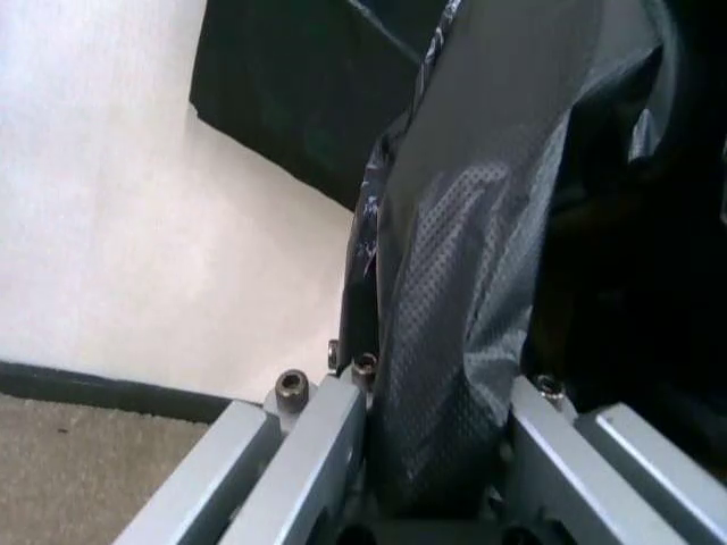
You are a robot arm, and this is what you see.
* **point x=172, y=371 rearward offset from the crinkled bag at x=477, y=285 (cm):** 45.0
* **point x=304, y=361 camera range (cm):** 56.4
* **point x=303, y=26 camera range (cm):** 27.3
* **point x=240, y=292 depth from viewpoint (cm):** 45.9
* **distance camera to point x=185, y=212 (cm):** 37.9
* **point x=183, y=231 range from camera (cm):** 39.0
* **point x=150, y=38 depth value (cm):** 28.4
